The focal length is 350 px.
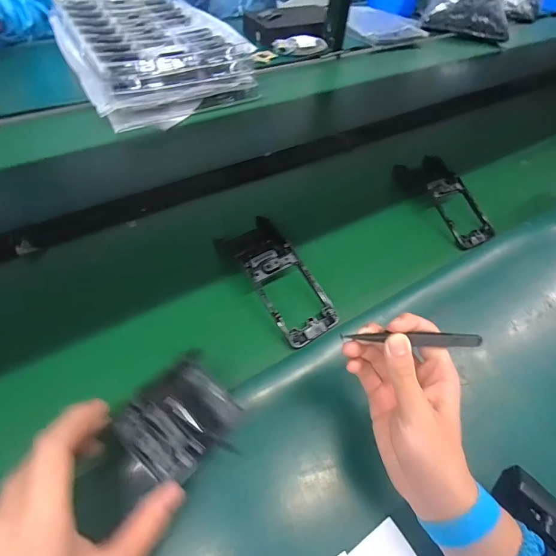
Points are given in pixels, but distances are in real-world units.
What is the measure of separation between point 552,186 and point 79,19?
1041 mm

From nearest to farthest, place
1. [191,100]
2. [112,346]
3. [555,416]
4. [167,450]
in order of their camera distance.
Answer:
[167,450]
[555,416]
[112,346]
[191,100]

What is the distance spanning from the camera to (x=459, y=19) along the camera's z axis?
1.041m

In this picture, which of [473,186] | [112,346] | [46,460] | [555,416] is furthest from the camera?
[473,186]

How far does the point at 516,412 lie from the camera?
0.363 meters

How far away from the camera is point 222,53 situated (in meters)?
0.678

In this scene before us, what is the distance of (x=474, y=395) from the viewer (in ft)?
1.240

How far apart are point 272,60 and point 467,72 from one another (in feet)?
2.202

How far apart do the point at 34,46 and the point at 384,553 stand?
1.224 metres

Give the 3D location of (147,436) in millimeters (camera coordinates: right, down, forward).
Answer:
(-104, 126, 275)

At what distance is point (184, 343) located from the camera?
586 millimetres

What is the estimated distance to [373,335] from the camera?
0.278 m

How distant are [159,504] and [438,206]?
0.507 meters

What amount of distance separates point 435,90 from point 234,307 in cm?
97.7

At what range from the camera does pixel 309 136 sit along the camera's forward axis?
1088mm

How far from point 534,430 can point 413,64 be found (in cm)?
109.7

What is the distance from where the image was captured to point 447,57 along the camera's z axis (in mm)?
1090

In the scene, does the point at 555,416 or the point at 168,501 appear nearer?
the point at 168,501

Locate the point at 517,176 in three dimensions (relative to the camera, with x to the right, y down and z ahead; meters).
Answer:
(0.478, -0.203, 0.691)

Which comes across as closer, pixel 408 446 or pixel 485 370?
pixel 408 446

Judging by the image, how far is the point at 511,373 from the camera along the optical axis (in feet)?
1.288

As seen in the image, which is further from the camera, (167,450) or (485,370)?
(485,370)

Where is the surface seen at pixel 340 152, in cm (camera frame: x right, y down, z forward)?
(12.2, -24.4, 67.2)
